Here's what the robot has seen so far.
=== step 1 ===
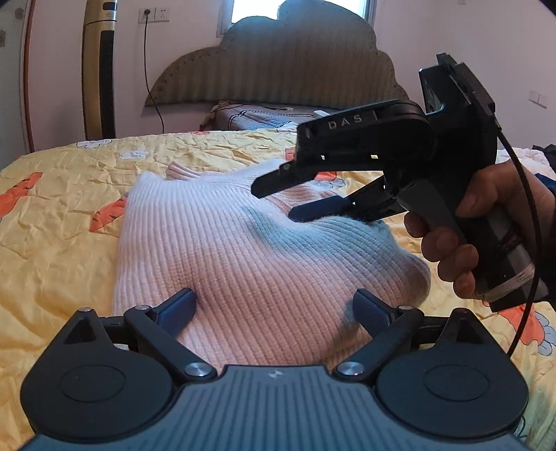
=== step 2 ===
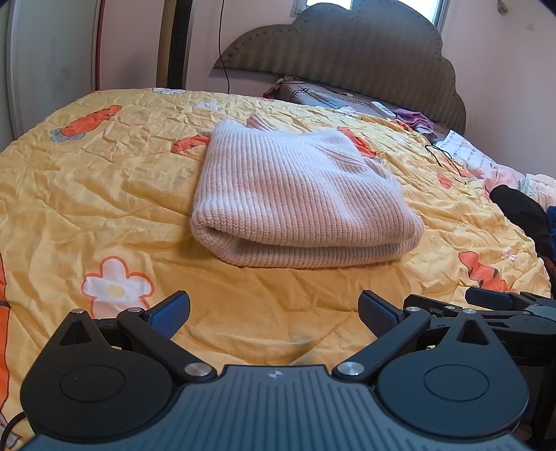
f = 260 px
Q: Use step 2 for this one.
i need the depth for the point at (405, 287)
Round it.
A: ~24 cm
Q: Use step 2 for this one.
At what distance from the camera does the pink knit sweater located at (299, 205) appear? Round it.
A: ~23 cm
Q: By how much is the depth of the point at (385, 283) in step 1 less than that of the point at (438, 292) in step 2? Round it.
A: 9 cm
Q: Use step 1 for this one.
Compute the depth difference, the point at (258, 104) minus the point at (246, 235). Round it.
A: ~119 cm
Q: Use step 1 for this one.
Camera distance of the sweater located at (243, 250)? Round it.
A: ~16 cm
